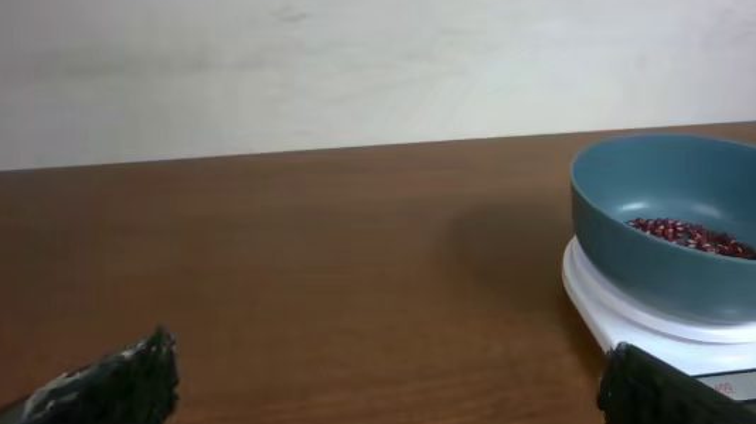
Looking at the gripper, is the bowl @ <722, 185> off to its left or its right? Right
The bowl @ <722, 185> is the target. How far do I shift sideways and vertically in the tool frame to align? 25.1 cm right, 7.1 cm down
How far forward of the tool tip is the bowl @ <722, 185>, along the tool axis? About 25.1 cm
